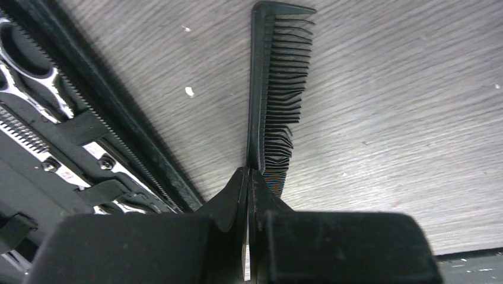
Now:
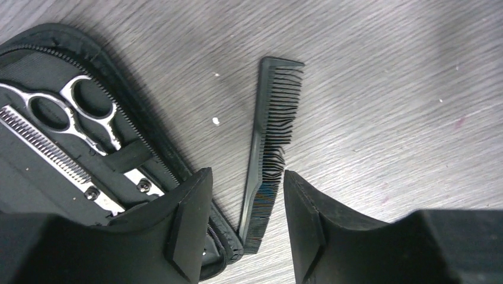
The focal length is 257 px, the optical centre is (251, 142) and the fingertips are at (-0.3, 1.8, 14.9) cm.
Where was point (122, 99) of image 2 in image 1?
[65, 55]
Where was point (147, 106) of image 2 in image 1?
[104, 66]
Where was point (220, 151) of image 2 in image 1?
[196, 128]
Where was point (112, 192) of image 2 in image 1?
[77, 165]
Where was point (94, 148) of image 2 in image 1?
[43, 113]
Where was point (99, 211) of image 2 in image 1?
[64, 184]
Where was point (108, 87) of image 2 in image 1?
[40, 40]
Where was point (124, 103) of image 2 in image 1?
[68, 61]
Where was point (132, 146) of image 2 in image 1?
[86, 115]
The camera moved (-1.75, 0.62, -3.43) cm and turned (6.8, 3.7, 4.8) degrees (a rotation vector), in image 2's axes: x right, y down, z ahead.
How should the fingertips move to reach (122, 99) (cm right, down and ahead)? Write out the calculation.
Same point in image 1: (65, 55)
Lens distortion: small
Without the rotation = (65, 55) rotated by (-6.8, -3.7, -4.8) degrees = (39, 101)
Shift in x = 39 - 122 = -83 px
Pixels from centre = 39 - 251 = -212 px
Depth = (focal length × move right - pixels from centre × move ahead) / shift = (257 × (-1.75) - (-212) × (-3.43)) / (-83) = (-449.75 - 727.16) / (-83) = -1176.91 / (-83) = 14.2 cm
Right of the camera = (x - centre x) × depth / focal length = (122 - 251) × 14.2 / 257 = -7.1 cm
Down from the camera = (y - centre y) × depth / focal length = (99 - 142) × 14.2 / 257 = -2.4 cm
From the fingertips = (right, down, depth) - fingertips = (-7.1, -2.4, 14.2) - (-0.3, 1.8, 14.9) = (-6.8, -4.2, -0.7) cm
Between the fingers? no
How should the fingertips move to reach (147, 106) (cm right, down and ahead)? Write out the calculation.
Same point in image 1: (104, 66)
Lens distortion: small
Without the rotation = (104, 66) rotated by (-6.8, -3.7, -4.8) degrees = (80, 109)
Shift in x = 80 - 147 = -67 px
Pixels from centre = 80 - 251 = -171 px
Depth = (focal length × move right - pixels from centre × move ahead) / shift = (257 × (-1.75) - (-171) × (-3.43)) / (-67) = (-449.75 - 586.53) / (-67) = -1036.28 / (-67) = 15.5 cm
Right of the camera = (x - centre x) × depth / focal length = (147 - 251) × 15.5 / 257 = -6.3 cm
Down from the camera = (y - centre y) × depth / focal length = (106 - 142) × 15.5 / 257 = -2.2 cm
From the fingertips = (right, down, depth) - fingertips = (-6.3, -2.2, 15.5) - (-0.3, 1.8, 14.9) = (-6.0, -4.0, 0.6) cm
Between the fingers? no
